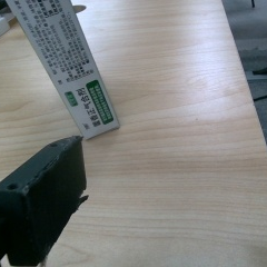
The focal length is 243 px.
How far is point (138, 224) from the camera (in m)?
0.13
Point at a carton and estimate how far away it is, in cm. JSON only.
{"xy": [66, 61], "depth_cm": 13.9}
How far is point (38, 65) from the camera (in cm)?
27.5
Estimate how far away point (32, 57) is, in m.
0.29
